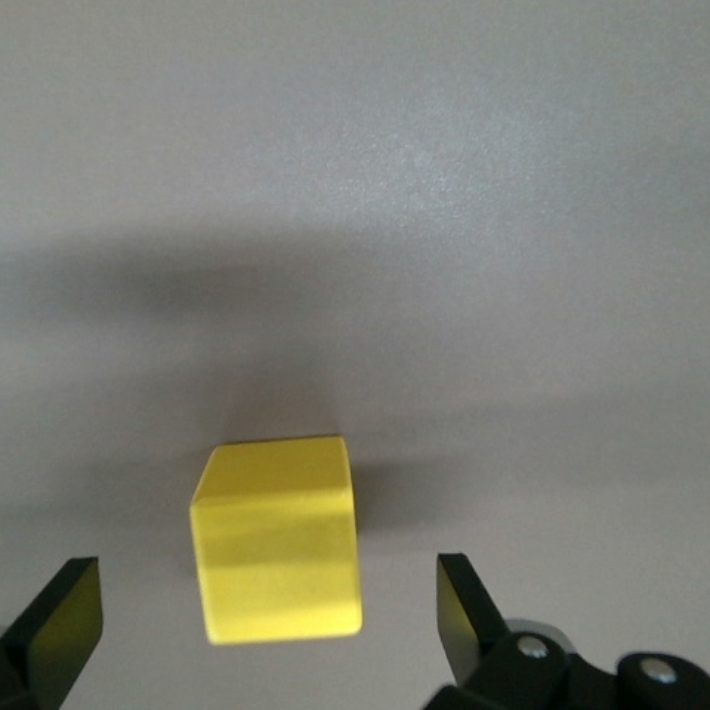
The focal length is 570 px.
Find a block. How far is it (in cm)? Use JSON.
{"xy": [271, 503], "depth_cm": 17.0}
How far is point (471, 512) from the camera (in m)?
0.219
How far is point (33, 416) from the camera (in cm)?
21.2
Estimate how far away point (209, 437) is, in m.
0.214
